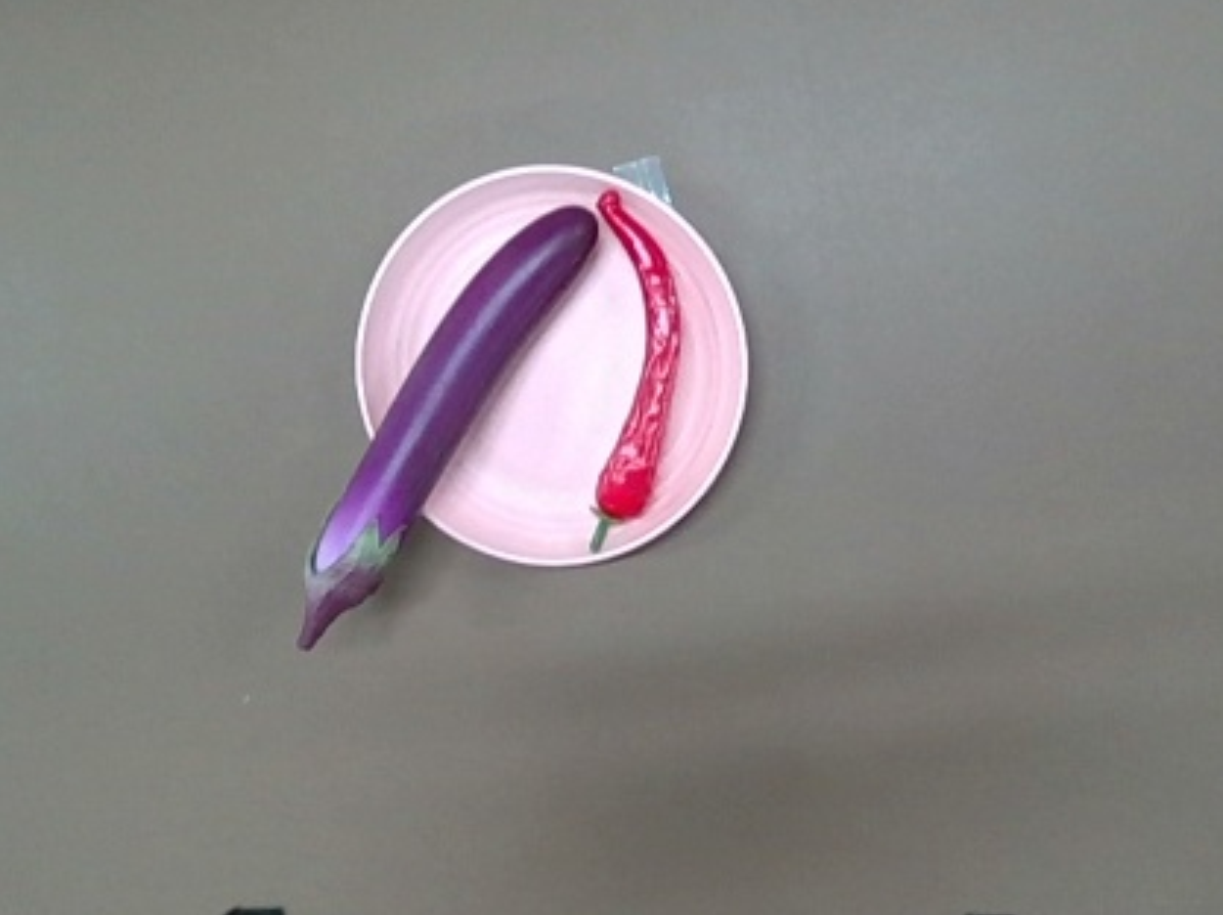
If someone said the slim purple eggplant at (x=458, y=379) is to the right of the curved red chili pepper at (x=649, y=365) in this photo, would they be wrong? yes
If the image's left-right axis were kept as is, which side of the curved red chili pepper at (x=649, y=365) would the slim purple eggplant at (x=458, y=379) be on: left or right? left
